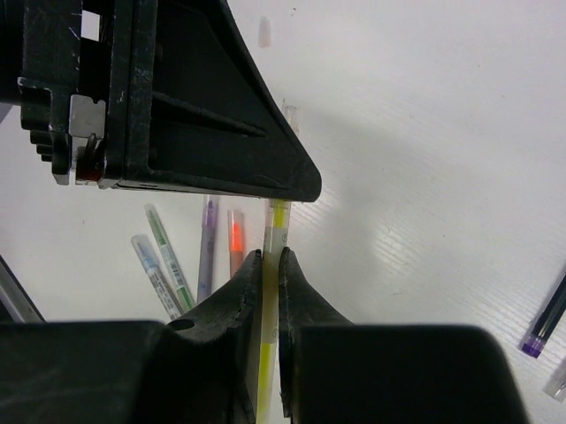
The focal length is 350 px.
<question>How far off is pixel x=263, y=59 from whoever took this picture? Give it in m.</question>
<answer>Measured from the camera, pixel x=263, y=59 is 0.35 metres away.</answer>
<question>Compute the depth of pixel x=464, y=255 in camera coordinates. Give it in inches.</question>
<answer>The depth of pixel x=464, y=255 is 10 inches.</answer>
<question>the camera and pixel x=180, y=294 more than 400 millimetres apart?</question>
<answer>No</answer>
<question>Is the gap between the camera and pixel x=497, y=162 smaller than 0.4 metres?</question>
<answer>Yes</answer>
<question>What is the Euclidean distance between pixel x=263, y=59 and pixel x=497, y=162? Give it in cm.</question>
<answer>The distance separating pixel x=263, y=59 and pixel x=497, y=162 is roughly 24 centimetres.</answer>
